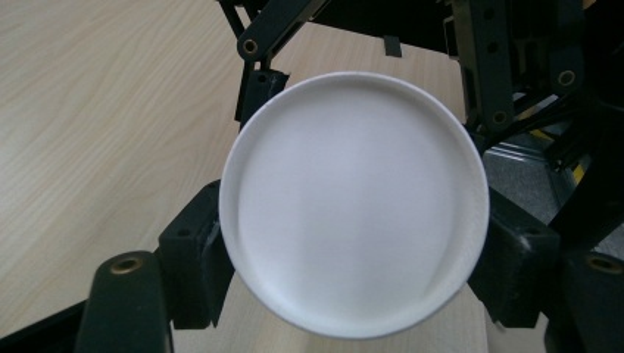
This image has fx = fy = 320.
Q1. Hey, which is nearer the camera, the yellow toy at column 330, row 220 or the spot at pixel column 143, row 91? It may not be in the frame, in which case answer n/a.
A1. n/a

Q2. At which pixel can you see the cup, and how far away, in millimetres? It may not be in the frame, in which case answer n/a.
A2. column 353, row 202, 74 mm

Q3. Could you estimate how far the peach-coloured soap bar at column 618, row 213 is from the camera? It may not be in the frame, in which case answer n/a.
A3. n/a

